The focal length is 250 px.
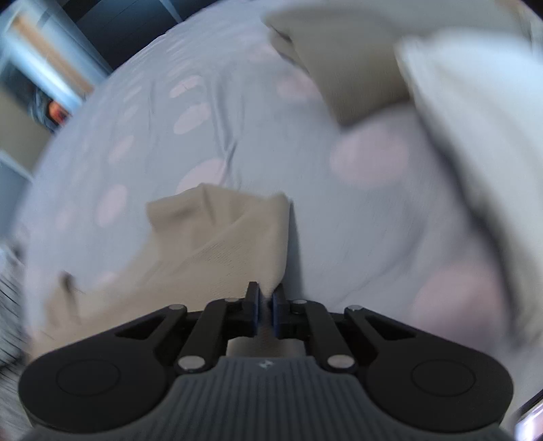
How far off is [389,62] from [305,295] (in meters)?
0.22

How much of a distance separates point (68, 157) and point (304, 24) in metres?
0.78

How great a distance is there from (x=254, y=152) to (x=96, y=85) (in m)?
2.12

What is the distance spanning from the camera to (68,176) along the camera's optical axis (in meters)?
0.51

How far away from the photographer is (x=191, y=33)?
63.8 centimetres

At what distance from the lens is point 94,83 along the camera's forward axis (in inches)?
56.80

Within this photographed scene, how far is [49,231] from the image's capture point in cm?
42.6

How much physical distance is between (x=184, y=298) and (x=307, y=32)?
301mm

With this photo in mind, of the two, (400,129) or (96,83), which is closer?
(400,129)

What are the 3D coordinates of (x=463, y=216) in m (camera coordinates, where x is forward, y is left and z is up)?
(0.146, -0.144, 0.009)

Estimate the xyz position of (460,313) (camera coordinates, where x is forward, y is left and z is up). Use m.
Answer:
(0.123, -0.126, -0.055)

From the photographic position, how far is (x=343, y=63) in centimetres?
19.0

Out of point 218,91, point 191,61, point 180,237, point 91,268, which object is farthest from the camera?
point 191,61

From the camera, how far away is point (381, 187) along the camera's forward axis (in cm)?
18.3

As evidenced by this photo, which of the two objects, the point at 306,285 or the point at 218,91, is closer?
the point at 306,285

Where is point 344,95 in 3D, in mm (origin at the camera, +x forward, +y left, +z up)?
(196, -69, 118)

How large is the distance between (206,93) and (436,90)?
340 mm

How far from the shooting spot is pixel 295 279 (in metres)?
0.18

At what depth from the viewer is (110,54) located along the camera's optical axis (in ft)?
4.45

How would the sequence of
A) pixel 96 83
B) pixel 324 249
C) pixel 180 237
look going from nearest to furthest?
pixel 324 249 → pixel 180 237 → pixel 96 83

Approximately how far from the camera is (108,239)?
0.30m

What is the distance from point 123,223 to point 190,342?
0.29 metres
